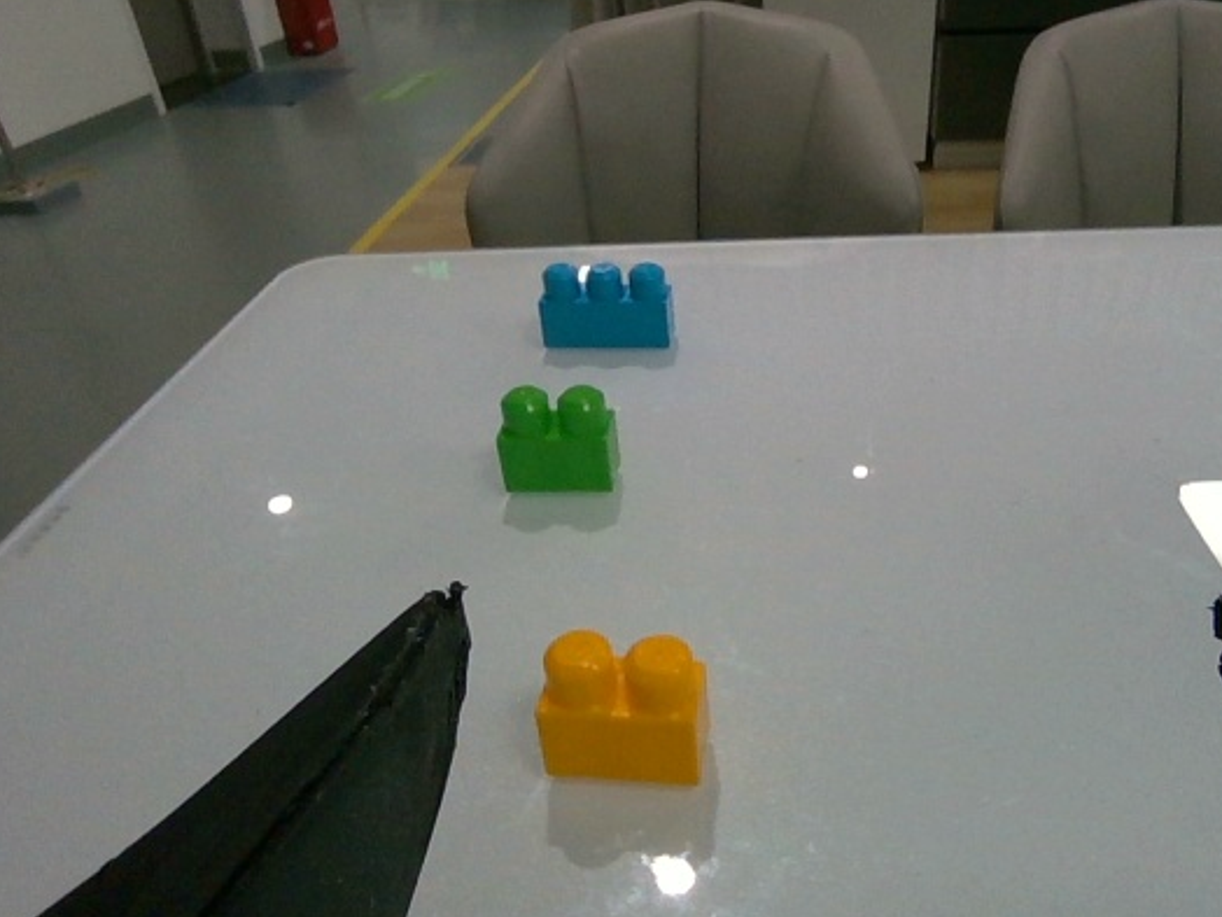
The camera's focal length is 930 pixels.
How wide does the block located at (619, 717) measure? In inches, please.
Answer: About 2.6 in.
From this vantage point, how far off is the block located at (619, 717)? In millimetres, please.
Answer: About 357 mm.
